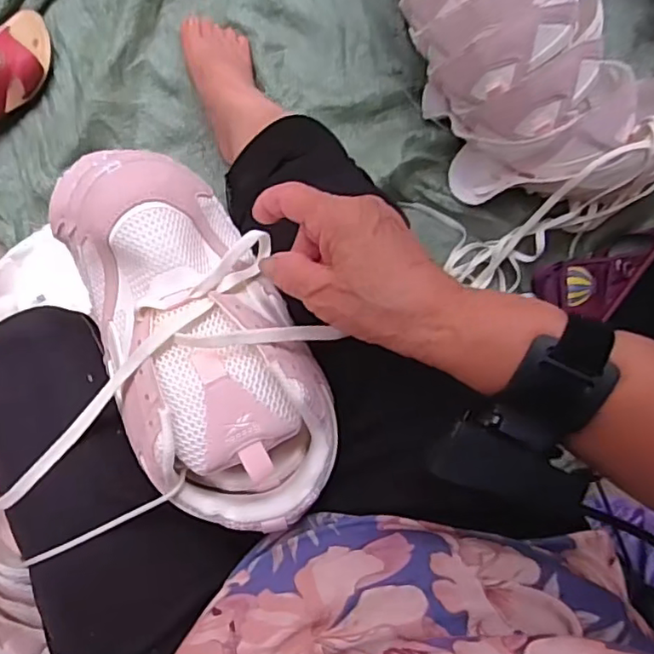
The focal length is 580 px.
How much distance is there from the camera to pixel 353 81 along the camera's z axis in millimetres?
787

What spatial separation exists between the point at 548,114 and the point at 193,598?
2.004 feet

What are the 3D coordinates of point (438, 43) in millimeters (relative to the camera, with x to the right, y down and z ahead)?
(105, -298, 702)

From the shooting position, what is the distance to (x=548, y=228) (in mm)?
770

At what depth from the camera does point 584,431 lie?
284 millimetres

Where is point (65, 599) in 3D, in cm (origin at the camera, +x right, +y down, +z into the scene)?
(-17.2, 17.9, 34.0)

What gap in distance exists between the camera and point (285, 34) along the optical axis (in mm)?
780

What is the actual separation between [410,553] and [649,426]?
13.3 centimetres

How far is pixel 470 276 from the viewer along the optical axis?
78.7 cm

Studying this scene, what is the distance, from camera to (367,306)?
0.968ft

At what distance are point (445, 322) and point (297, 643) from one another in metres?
0.175

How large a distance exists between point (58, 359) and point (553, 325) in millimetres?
280

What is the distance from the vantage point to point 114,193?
1.134 ft

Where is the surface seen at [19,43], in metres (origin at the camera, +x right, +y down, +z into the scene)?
(-0.386, -0.347, 0.698)

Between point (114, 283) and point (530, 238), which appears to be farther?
point (530, 238)

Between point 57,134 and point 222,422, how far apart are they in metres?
0.582

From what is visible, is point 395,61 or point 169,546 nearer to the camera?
point 169,546

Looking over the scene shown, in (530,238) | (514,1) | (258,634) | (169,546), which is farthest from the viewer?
(530,238)

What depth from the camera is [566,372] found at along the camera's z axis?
10.69 inches

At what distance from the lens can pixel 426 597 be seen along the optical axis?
303mm

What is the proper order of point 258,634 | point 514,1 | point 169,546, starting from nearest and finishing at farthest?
1. point 258,634
2. point 169,546
3. point 514,1

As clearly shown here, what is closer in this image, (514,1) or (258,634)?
(258,634)

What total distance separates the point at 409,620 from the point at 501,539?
0.299ft
